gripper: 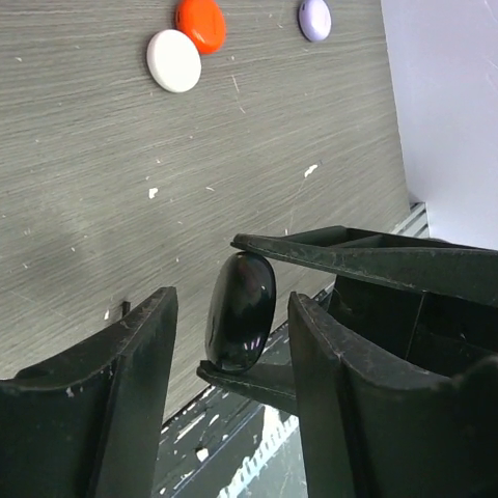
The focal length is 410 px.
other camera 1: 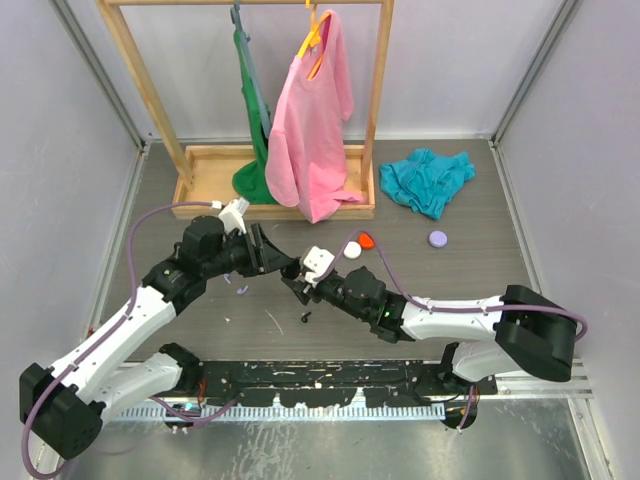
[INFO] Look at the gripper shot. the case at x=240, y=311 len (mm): 47
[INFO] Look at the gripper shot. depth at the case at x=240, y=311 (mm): 145
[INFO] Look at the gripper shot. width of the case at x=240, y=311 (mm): 25
